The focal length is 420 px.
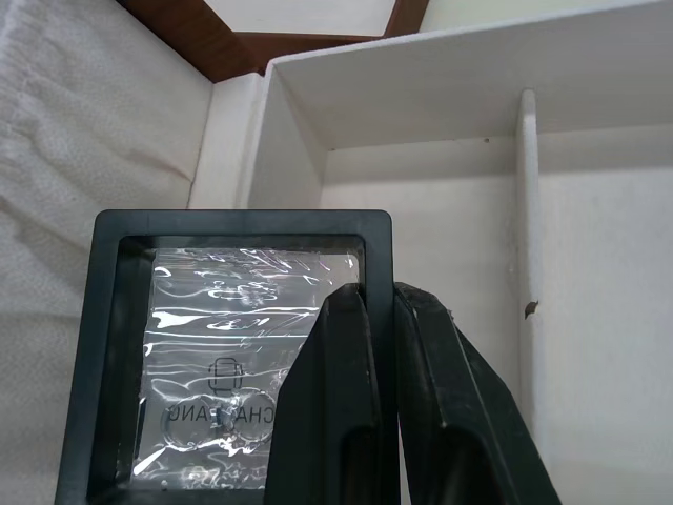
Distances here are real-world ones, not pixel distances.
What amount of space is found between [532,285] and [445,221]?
0.039 m

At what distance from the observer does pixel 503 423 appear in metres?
0.060

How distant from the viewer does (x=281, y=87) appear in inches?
5.31

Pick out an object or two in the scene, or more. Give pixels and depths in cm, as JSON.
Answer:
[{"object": "case", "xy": [211, 346], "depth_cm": 9.7}]

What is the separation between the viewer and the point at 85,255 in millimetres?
100

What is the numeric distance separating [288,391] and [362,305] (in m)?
0.024

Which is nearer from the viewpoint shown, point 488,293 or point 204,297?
point 204,297

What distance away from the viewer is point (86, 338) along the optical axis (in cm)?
9.1

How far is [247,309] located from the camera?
9.8 cm

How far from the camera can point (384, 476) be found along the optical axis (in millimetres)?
78

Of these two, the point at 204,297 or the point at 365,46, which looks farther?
the point at 365,46

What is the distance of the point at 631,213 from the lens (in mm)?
134

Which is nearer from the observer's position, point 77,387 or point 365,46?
point 77,387

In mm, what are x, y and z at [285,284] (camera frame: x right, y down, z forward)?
(-12, 8, 99)

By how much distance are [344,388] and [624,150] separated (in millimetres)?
133

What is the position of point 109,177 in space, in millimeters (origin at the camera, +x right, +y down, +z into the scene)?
(-59, -19, 107)

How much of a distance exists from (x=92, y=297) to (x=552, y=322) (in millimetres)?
130

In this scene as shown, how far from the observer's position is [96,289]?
0.307 feet
